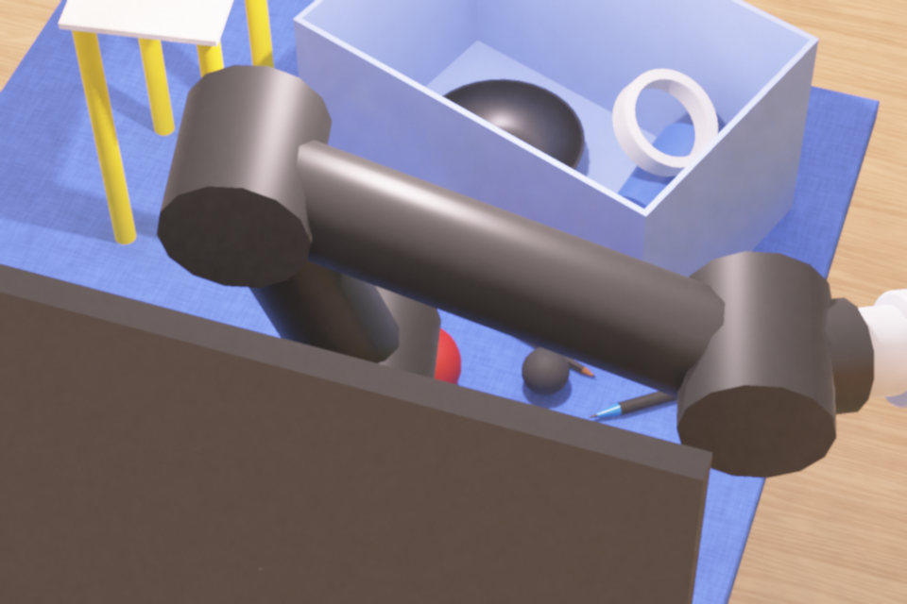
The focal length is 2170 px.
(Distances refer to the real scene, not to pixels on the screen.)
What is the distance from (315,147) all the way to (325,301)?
0.423 feet

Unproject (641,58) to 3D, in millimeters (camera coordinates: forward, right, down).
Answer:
(2050, 178, -231)

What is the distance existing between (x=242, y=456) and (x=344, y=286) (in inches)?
11.22

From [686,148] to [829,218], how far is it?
0.167 meters

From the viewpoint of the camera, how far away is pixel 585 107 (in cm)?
213.9

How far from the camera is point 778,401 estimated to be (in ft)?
4.750

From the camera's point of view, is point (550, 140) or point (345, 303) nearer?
point (345, 303)

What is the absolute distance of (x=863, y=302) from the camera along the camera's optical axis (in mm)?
2993

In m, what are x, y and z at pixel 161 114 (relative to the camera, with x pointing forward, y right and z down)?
(2.104, -0.284, -0.182)

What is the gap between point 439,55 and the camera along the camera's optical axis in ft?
7.060

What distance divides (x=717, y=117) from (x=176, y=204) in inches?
28.00

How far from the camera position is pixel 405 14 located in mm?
2058

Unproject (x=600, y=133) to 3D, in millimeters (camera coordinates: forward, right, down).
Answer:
(2116, 144, -165)

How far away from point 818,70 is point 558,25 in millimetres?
1267

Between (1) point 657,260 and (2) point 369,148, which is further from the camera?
(2) point 369,148

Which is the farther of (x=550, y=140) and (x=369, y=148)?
(x=550, y=140)

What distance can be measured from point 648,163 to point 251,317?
1.269 ft

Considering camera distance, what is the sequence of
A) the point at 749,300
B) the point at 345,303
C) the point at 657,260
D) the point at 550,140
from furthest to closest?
1. the point at 550,140
2. the point at 657,260
3. the point at 345,303
4. the point at 749,300

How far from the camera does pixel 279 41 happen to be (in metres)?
2.209

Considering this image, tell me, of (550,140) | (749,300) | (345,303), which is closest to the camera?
(749,300)

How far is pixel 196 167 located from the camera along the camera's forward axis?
58.46 inches

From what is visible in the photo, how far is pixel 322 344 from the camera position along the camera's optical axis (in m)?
1.619

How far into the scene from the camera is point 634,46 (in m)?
2.046
